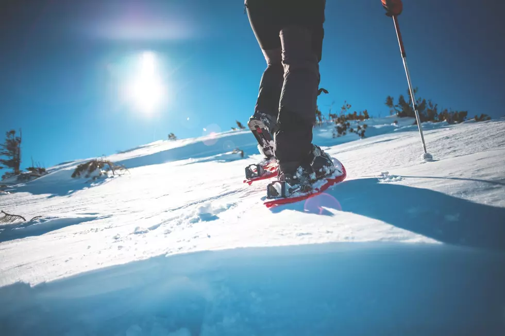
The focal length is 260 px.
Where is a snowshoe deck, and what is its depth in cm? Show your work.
Location: (316, 189)
Endpoints: (266, 207), (346, 173)
Size in the image = sqrt((346 - 266)**2 + (207 - 173)**2) = 87 px
Physical size ~ 43.5 cm
Depth = focal length * physical size / size in the image = 260 * 43.5 / 87 = 130.0 cm
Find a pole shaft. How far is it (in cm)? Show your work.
Location: (409, 81)
Endpoints: (393, 15), (425, 152)
Size in the image = sqrt((425 - 393)**2 + (152 - 15)**2) = 141 px
Physical size ~ 103.4 cm
Depth = focal length * physical size / size in the image = 260 * 103.4 / 141 = 190.7 cm
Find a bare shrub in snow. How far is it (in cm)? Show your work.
Location: (96, 169)
Endpoints: (72, 173), (123, 166)
Size in the image = sqrt((123 - 72)**2 + (173 - 166)**2) = 51 px
Physical size ~ 83.5 cm
Depth = focal length * physical size / size in the image = 260 * 83.5 / 51 = 425.7 cm
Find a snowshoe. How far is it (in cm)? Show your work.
Location: (301, 188)
Endpoints: (264, 202), (346, 173)
Size in the image = sqrt((346 - 264)**2 + (202 - 173)**2) = 87 px
Physical size ~ 43.0 cm
Depth = focal length * physical size / size in the image = 260 * 43.0 / 87 = 128.5 cm
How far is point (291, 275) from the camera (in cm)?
74.8
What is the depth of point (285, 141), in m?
1.367
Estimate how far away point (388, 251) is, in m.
0.719
